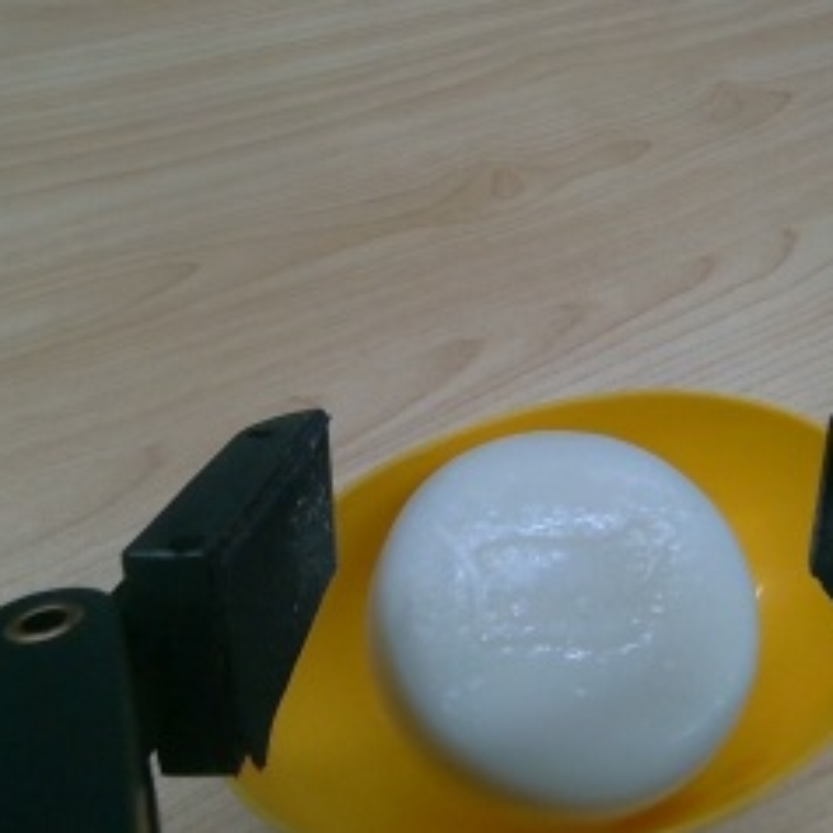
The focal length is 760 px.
[INFO] width (the white soap bar): 2.4 inches.
[INFO] point-to-point distance the yellow dish at (355, 782)–the white soap bar at (565, 600): 1.9 inches.
